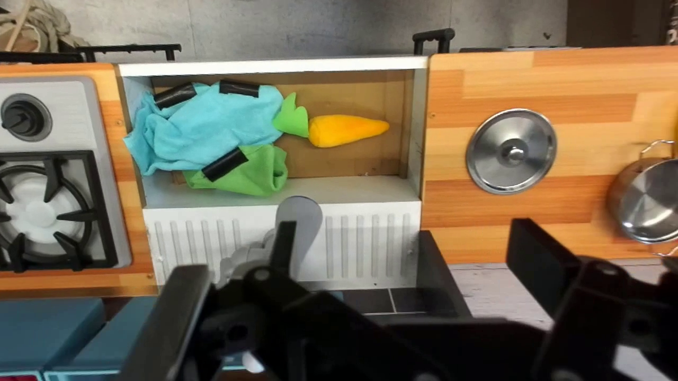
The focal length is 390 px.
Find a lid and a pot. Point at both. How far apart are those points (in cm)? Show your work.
Lid: at (510, 153), depth ≈ 43.8 cm
Pot: at (654, 201), depth ≈ 44.3 cm
Difference in the image plane ≈ 17.4 cm
Depth difference = 44.3 - 43.8 = 0.5 cm
Total distance = √(difference in the image plane² + depth difference²) = √(17.4² + 0.5²) = 17.4 cm
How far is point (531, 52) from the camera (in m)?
0.403
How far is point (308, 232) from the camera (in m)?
0.449
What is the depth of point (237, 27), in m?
0.934
